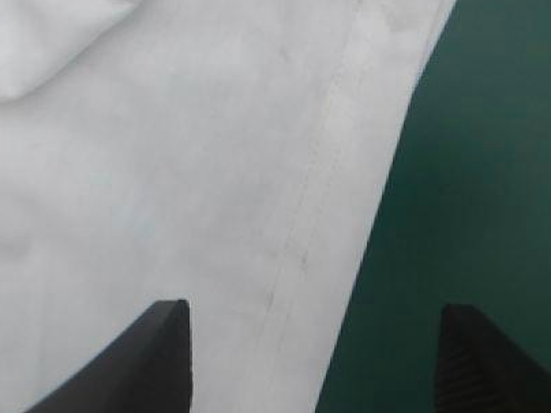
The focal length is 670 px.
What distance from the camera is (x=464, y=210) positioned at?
18.7 centimetres

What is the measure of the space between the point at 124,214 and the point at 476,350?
0.123 meters

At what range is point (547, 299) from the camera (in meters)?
0.189

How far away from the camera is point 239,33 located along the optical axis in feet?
0.601

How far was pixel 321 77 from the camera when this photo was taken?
0.598 ft

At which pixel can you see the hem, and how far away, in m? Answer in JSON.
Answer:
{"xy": [337, 150], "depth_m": 0.185}

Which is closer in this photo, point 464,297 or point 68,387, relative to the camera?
point 68,387

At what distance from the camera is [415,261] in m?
0.191

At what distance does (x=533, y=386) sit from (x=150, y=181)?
0.129m

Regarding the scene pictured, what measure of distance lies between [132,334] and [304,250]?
91 millimetres

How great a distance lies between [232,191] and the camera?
0.628 feet

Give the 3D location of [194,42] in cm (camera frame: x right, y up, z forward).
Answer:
(-2.2, 4.5, 18.5)

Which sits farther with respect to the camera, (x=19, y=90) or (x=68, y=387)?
(x=19, y=90)

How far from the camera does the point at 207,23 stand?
184mm

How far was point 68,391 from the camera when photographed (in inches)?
3.54

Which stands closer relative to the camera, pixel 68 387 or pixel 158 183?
pixel 68 387

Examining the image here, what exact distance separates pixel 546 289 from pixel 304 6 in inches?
4.08

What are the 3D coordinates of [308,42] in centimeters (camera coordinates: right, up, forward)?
(0.9, 4.4, 18.1)
